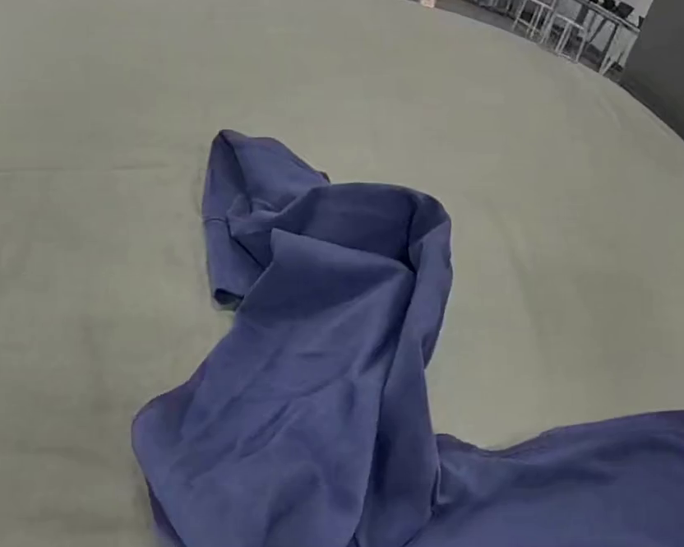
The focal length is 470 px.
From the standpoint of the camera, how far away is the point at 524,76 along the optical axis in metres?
0.798

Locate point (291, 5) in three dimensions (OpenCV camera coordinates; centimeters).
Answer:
(-5.8, -45.6, 72.5)

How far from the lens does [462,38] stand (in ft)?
2.829

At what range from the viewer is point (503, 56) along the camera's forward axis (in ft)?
2.831

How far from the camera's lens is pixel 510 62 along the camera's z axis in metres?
0.844

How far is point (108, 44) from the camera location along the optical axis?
0.469 metres

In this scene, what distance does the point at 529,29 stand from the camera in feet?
18.053

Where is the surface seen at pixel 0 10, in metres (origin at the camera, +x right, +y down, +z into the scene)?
(-0.505, -0.477, 0.563)

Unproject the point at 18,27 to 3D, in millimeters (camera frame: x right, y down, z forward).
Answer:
(-408, -375, 498)

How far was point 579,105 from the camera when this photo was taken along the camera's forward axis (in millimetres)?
806

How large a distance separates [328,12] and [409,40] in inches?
5.42

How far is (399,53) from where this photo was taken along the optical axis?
64.7 cm

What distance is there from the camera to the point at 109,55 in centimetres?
44.3
